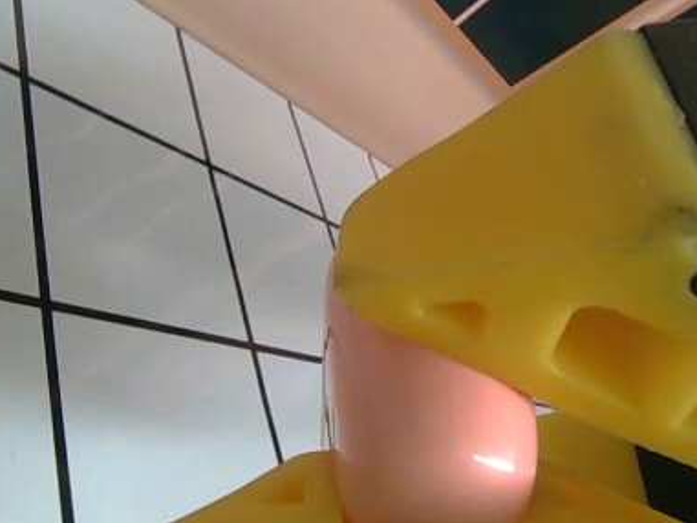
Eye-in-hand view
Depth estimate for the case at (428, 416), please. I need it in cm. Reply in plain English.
It's roughly 6.9 cm from the lens.

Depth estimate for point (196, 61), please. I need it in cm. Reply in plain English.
It's roughly 41.1 cm from the lens.

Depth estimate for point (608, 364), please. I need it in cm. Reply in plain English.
It's roughly 6.7 cm from the lens.

